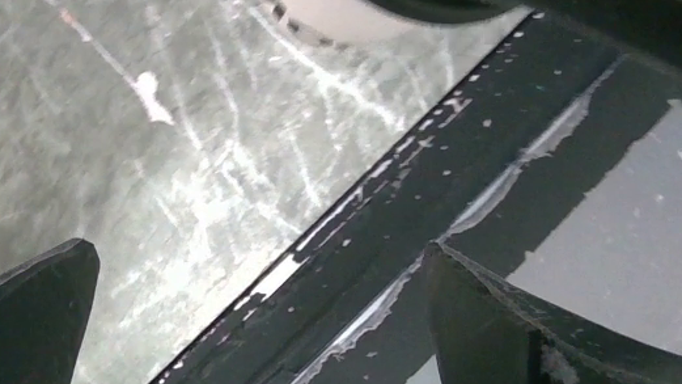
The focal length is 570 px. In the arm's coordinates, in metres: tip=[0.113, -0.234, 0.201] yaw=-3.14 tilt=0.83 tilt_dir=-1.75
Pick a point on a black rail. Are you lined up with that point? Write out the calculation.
Black rail: at (355, 299)
Where the gripper would land, going straight down: (208, 190)
Offset right in the image: about 0.092 m
Offset up in the image: about -0.069 m
Image right, in the arm's axes = (cos(yaw), sin(yaw)) = (cos(-3.14), sin(-3.14)) = (-1.000, -0.002)
Image up, in the arm's axes = (-sin(yaw), cos(yaw)) = (0.002, -1.000)
Move = offset right * image right + offset up * image up = 0.092 * (-1.000, -0.002) + (-0.069) * (0.002, -1.000) = (-0.092, 0.069) m
Goal = tip + move = (0.113, -0.234) + (-0.092, 0.069) = (0.021, -0.165) m
Length of the move = sqrt((-0.092)^2 + 0.069^2) = 0.115 m
Lined up (within 0.02 m)? 0.115 >= 0.02, so no
